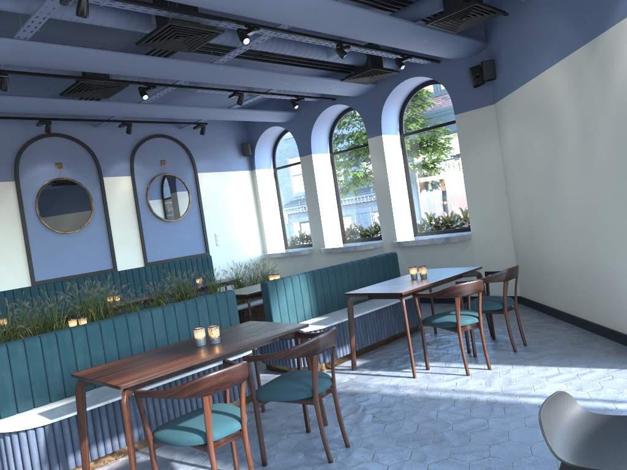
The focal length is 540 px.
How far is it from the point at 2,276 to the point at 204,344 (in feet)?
17.5

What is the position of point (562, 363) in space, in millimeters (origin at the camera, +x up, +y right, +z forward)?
(-1083, 2091, 4561)

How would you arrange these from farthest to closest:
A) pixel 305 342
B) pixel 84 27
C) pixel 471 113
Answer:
pixel 471 113 > pixel 84 27 > pixel 305 342

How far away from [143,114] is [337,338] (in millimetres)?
4563

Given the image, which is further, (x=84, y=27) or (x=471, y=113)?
(x=471, y=113)

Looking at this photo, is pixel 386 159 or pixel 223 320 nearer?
pixel 223 320

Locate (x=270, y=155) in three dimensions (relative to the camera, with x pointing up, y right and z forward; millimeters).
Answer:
(1618, -881, 11082)

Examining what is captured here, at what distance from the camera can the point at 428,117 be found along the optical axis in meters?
8.49

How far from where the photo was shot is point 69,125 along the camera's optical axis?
27.7ft

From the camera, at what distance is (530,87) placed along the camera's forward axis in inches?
237

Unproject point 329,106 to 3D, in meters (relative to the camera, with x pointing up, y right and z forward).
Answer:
(2.19, 0.27, 9.25)

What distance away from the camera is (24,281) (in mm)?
7796

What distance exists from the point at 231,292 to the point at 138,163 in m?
4.92

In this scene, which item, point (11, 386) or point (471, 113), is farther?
point (471, 113)

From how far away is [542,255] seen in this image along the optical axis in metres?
6.36

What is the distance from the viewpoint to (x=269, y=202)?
36.1ft

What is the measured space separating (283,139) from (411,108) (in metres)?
3.06

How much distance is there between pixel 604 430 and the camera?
1.61m

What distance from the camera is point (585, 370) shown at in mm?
4315

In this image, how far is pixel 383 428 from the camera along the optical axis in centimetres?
376

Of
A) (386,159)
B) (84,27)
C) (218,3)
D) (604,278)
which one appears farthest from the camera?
(386,159)

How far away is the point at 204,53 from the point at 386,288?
12.7ft

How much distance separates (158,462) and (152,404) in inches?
18.3
